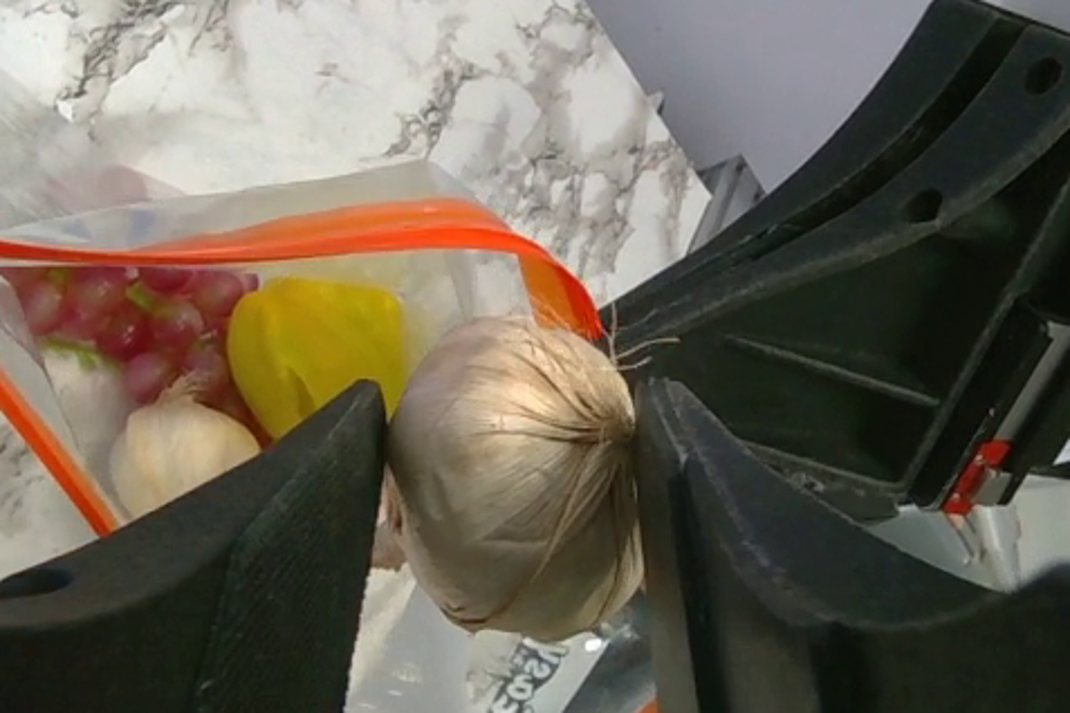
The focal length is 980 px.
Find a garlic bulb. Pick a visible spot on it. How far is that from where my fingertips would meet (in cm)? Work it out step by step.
Where the fingertips would meet: pixel (508, 400), depth ≈ 14.9 cm
Garlic bulb: pixel (510, 429), depth ≈ 13.9 cm
Ahead = object depth − fingertip depth = 13.9 − 14.9 = -1.0 cm
Right of the fingertips ≈ 0.1 cm
Down from the fingertips ≈ 0.3 cm
Distance = √(ahead² + right² + down²) = √((-1.0)² + 0.1² + 0.3²) = 1.0 cm
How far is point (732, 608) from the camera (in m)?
0.08
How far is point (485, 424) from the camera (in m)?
0.14
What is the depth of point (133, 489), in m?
0.33
